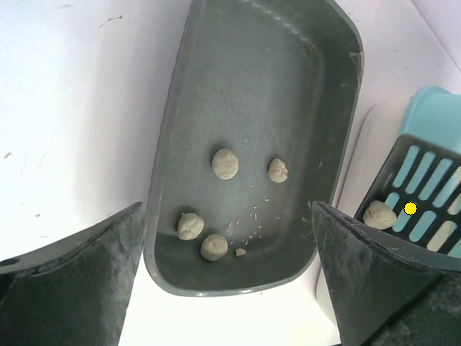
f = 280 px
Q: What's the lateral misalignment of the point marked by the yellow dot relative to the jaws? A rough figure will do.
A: Best guess: 25cm to the right.
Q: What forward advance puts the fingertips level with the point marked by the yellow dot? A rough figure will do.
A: Estimated 13cm.
